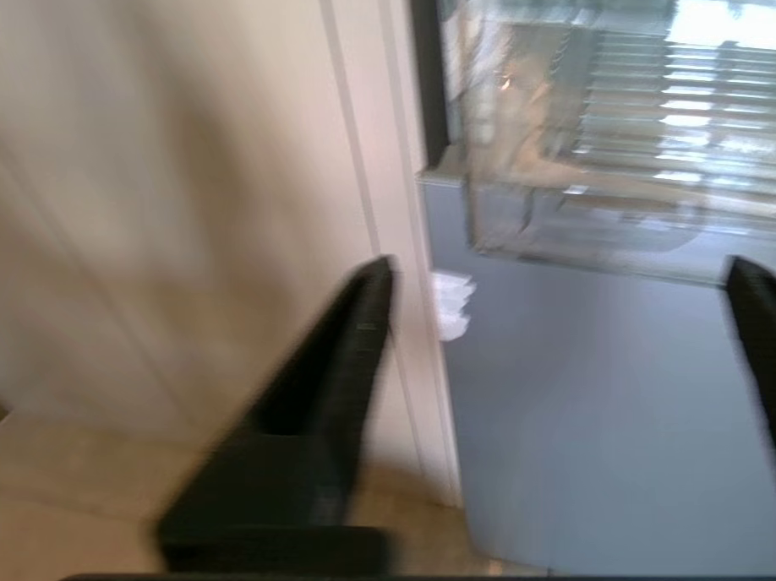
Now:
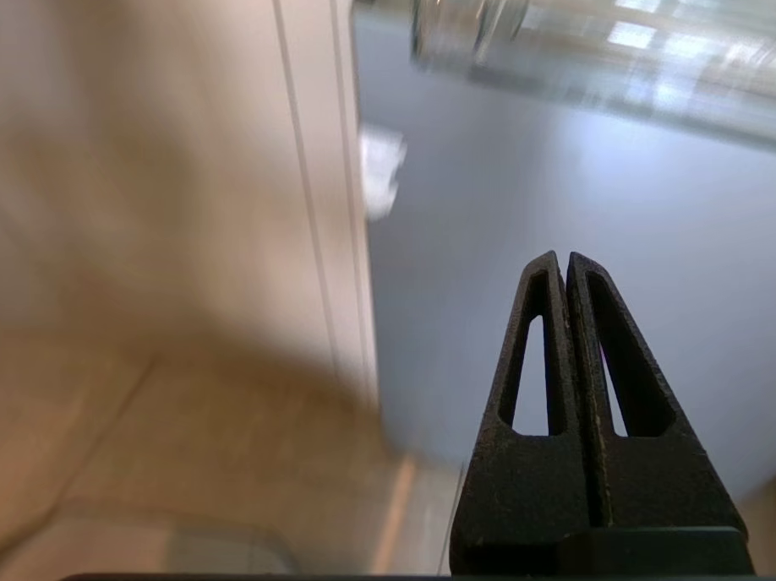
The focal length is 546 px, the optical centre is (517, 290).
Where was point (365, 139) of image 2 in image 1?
[438, 275]
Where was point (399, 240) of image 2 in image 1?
[477, 360]
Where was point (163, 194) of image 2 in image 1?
[267, 323]
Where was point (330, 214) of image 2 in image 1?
[411, 334]
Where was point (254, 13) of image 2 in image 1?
[340, 175]
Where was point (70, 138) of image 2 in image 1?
[193, 282]
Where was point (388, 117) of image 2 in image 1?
[458, 261]
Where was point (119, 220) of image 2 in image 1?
[230, 346]
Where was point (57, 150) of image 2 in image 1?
[183, 292]
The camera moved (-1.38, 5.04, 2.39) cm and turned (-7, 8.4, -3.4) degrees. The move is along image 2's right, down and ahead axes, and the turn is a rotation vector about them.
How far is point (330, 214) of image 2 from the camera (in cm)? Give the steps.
In image 1: (411, 334)
Lens distortion: small
Corrected for the turn = (411, 334) rotated by (7, -8.4, 3.4) degrees = (325, 258)
Shift in y = 258 - 214 = 44 px
Pixels from centre = 258 - 290 = -32 px
Depth = (focal length * move down - pixels from centre * move ahead) / shift = (546 * 5.04 - (-32) * 2.39) / 44 = (2751.84 - (-76.48)) / 44 = 2828.32 / 44 = 64.3 cm
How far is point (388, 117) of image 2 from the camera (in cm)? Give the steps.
In image 1: (458, 261)
Lens distortion: small
Corrected for the turn = (458, 261) rotated by (7, -8.4, 3.4) degrees = (378, 185)
Shift in y = 185 - 117 = 68 px
Pixels from centre = 185 - 290 = -105 px
Depth = (focal length * move down - pixels from centre * move ahead) / shift = (546 * 5.04 - (-105) * 2.39) / 68 = (2751.84 - (-250.95)) / 68 = 3002.79 / 68 = 44.2 cm
